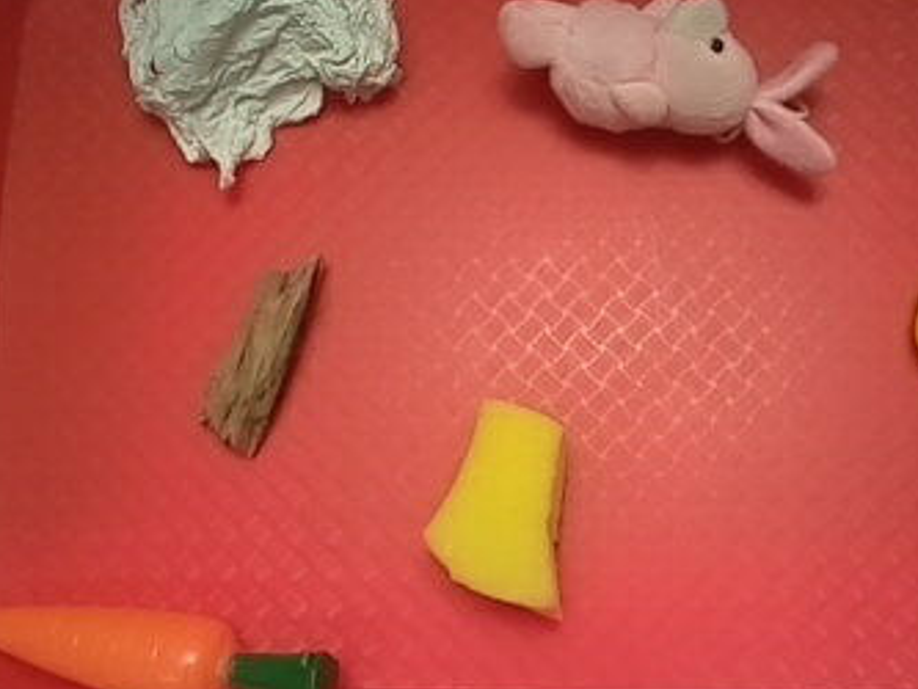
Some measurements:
**Question:** Give your best guess for how wide the sponge at (494, 527) is. Use cm.
**Answer:** around 3.4cm

**Question:** How long would the sponge at (494, 527) be if I held it up to a ruler in cm?
**Answer:** around 5.8cm

**Question:** Distance of the bunny at (660, 64) from the lens in cm?
**Answer:** around 27.2cm

